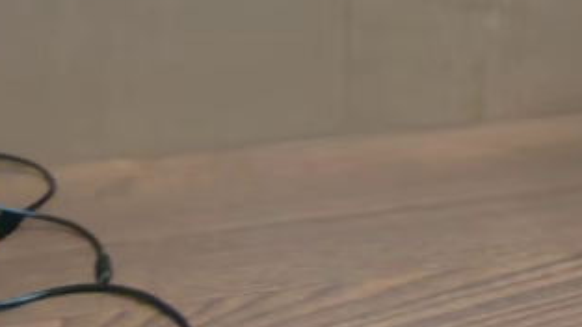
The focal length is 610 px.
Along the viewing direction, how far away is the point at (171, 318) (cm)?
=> 37.9 cm.
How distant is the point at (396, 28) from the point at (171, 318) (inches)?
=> ~14.6 in
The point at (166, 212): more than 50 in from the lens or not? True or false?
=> false
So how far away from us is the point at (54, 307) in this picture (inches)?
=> Around 15.6 in.
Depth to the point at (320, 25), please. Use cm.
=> It's roughly 59.5 cm from the lens.
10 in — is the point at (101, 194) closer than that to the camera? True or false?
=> false
